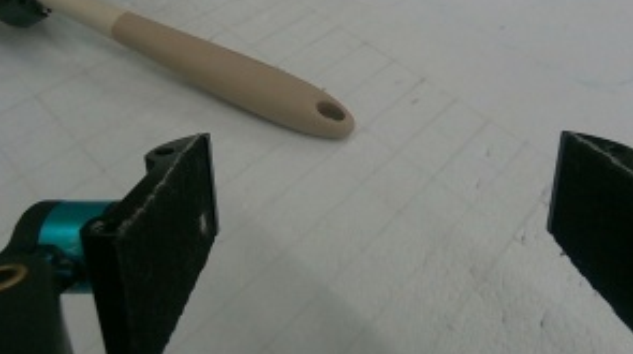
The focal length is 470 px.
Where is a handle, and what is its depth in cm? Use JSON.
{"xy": [254, 84], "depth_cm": 20.0}
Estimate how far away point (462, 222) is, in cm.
18.5
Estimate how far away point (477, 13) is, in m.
0.278
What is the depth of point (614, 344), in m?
0.159
